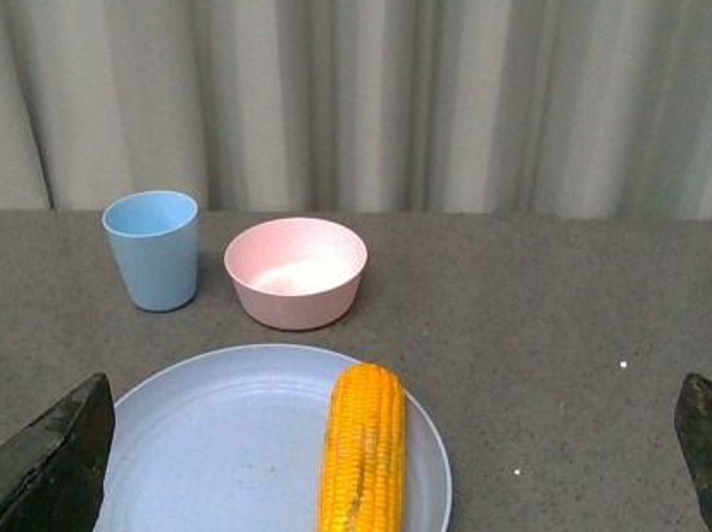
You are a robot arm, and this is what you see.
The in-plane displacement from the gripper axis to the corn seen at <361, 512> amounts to 1.0 cm right and 23.6 cm down.
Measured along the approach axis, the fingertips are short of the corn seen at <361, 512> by 16.3 cm.
